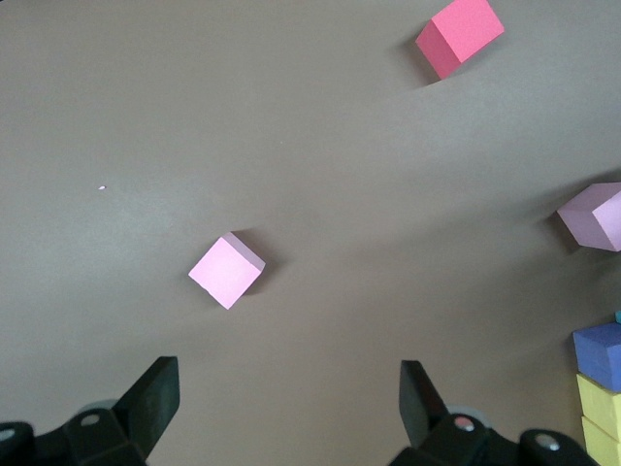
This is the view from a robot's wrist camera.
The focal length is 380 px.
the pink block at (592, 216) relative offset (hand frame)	right: 0.338 m, then up: 0.063 m, then forward: 0.281 m
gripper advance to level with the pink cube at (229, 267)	0.269 m
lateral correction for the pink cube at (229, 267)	left: 0.086 m
